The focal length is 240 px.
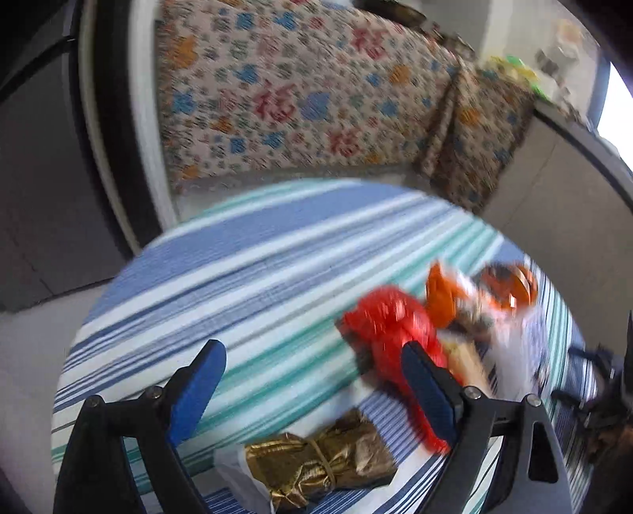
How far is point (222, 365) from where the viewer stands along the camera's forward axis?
0.345ft

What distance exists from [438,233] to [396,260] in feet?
0.33

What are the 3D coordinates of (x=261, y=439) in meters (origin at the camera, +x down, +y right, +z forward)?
(0.097, -0.029, 0.114)

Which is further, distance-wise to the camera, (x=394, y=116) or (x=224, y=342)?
(x=394, y=116)

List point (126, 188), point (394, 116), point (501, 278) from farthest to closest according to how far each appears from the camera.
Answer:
point (394, 116)
point (126, 188)
point (501, 278)

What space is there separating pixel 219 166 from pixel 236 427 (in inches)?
26.05

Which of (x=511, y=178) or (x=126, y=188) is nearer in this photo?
(x=126, y=188)

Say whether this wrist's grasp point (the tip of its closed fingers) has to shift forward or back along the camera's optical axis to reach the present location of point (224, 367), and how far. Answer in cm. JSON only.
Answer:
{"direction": "back", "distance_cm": 2.3}

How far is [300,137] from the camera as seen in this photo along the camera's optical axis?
0.63 metres

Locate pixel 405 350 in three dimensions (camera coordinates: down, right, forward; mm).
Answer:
(37, 45, 107)

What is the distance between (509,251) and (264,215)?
14.65 inches

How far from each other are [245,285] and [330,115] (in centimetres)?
64.5

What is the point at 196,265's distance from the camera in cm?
18.7

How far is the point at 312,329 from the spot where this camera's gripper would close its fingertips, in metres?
0.04

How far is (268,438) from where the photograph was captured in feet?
0.37

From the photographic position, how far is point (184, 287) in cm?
17.1

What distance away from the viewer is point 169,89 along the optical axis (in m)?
0.37

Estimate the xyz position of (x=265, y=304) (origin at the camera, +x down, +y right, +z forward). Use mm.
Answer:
(23, -35, 175)

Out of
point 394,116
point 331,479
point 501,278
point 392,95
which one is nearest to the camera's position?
point 331,479

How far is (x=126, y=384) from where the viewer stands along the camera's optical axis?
0.11m

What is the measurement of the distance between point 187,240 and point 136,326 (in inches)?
3.66

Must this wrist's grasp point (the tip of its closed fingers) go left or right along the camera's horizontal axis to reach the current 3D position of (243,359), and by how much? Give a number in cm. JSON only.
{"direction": "left", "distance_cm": 4.4}

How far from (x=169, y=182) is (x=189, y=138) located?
0.463 feet

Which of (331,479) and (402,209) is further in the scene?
(402,209)

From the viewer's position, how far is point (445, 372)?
79 millimetres

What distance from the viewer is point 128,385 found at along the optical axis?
0.11m

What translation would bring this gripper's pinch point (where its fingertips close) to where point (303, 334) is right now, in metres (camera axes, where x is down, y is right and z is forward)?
(0.008, -0.006, 0.034)
